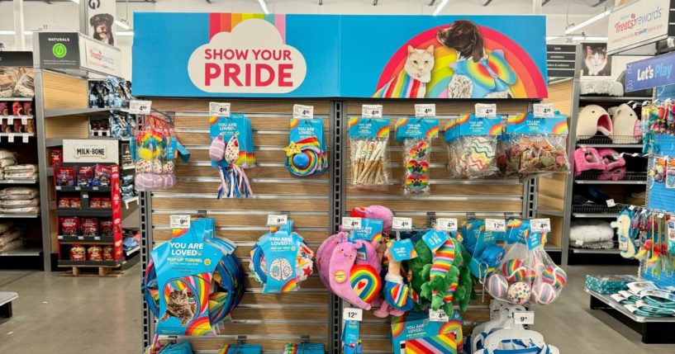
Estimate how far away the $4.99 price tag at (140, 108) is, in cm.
227.0
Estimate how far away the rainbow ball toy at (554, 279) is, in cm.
210.4
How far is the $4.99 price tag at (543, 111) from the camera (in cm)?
222.7
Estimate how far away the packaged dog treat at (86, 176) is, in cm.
492.6
